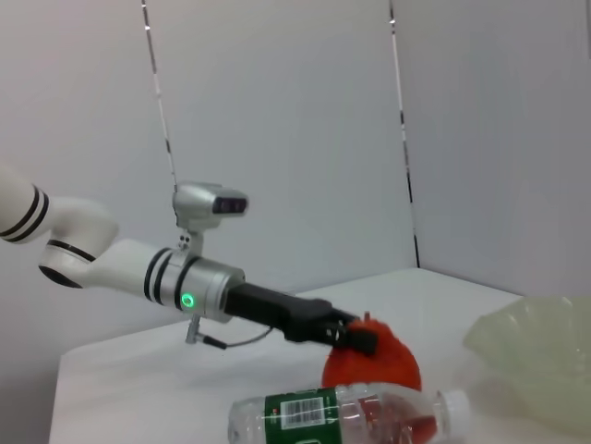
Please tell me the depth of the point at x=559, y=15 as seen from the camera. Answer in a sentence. Measured from the camera, the point at x=559, y=15 is 24.1 inches away.
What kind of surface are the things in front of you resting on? A white tabletop
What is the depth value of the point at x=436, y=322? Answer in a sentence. The photo places the point at x=436, y=322 at a depth of 28.3 inches.
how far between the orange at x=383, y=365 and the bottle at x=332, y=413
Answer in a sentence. The estimated distance from the bottle at x=332, y=413 to the orange at x=383, y=365 is 3.2 inches.
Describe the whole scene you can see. A white robot arm with black bands and a glowing green ring reaches in from the left, its black gripper at a red-orange object. A clear plastic bottle with a green label lies on its side in front, and a pale, translucent container with a wavy rim is on the right. Everything is on a white table, with plain light grey panels behind.
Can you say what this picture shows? A white robot arm with a black gripper is at a red-orange object on a white table, with a clear plastic bottle and a pale green bowl-like container nearby.
